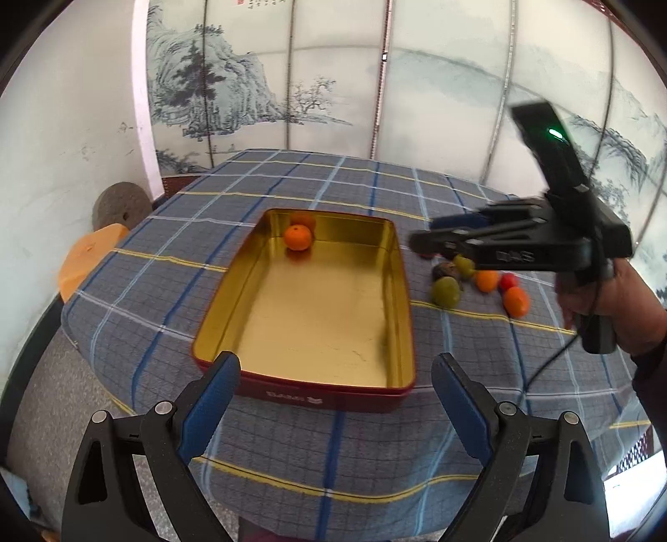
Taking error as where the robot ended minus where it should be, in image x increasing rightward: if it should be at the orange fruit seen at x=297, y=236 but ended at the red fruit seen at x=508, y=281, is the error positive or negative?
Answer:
positive
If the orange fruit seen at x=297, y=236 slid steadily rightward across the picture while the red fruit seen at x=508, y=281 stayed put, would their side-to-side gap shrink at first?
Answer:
yes
